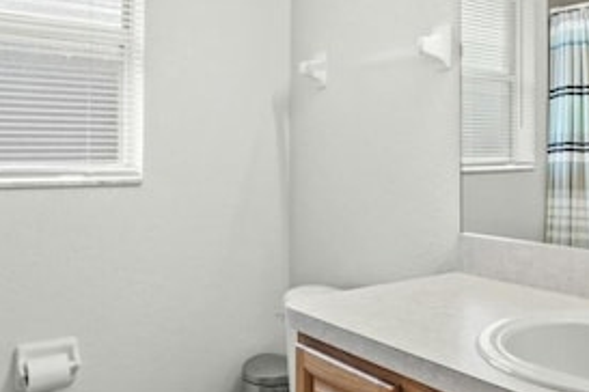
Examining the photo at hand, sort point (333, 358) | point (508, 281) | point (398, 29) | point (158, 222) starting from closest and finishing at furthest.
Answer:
point (333, 358), point (508, 281), point (398, 29), point (158, 222)

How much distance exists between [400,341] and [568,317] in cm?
37

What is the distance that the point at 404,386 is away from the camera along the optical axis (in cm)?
115

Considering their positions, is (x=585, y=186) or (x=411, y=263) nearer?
(x=585, y=186)

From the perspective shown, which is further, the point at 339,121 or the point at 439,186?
the point at 339,121

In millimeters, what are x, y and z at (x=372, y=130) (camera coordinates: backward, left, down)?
(-2146, -270, -224)

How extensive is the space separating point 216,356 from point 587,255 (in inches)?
58.5

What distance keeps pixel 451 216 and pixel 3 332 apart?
4.57 ft

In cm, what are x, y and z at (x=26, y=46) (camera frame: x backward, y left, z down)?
(-218, 81, -48)

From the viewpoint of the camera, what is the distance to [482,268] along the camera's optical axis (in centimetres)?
174

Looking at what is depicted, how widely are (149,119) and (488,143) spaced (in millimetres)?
1189

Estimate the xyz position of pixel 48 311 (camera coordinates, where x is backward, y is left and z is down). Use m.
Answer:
(-2.21, 0.74, 0.35)

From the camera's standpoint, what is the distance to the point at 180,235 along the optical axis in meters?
2.40

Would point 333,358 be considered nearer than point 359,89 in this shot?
Yes

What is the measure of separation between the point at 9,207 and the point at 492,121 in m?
1.47

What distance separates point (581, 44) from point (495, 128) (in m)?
0.33

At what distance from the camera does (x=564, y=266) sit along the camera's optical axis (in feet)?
4.91

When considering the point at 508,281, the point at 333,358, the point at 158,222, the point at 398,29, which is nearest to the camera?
the point at 333,358

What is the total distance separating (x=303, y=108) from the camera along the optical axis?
2.52 metres

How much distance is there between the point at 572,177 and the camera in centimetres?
149

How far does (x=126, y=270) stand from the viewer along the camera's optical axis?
231 centimetres

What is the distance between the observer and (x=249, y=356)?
101 inches

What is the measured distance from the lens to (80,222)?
2239 mm
